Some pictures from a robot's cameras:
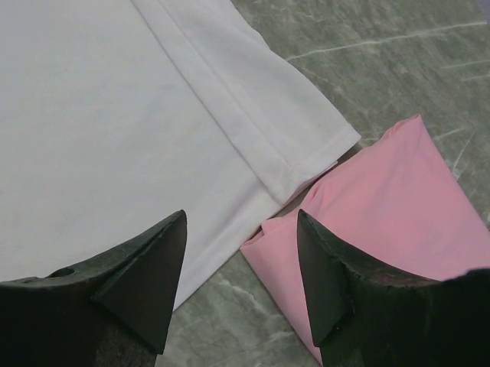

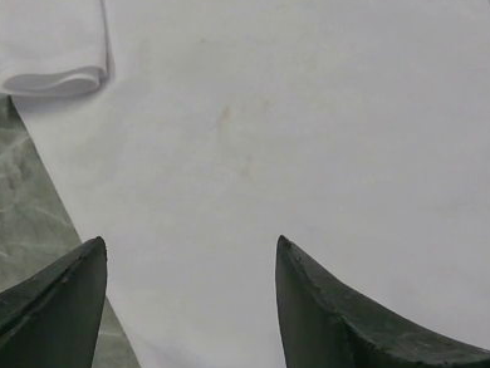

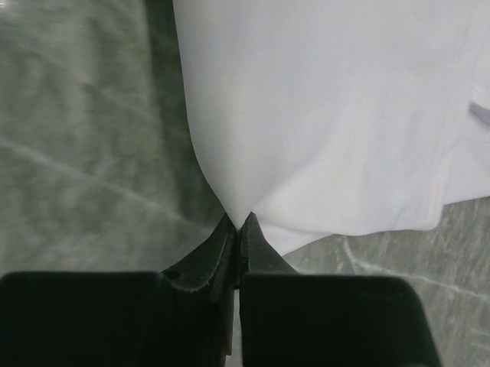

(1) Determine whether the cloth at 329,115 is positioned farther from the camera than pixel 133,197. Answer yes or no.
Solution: yes
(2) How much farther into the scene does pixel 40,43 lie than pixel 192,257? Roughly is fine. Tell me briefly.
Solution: Looks like 3 cm.
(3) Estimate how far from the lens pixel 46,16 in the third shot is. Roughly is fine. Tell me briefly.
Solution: 12 cm from the camera.
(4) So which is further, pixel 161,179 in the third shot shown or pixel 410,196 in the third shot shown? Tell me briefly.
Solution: Pixel 410,196 in the third shot shown, I'd say.
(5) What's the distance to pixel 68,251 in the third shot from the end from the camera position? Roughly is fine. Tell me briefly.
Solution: The camera is 23 cm from pixel 68,251 in the third shot from the end.
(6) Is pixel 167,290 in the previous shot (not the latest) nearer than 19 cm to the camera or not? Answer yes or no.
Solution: no
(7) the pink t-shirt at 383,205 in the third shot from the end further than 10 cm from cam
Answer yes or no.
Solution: yes
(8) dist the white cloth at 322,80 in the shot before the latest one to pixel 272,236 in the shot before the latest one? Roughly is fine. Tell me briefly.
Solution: 10 cm or so.
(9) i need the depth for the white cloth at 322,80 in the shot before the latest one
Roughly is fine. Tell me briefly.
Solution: It's roughly 30 cm from the lens.
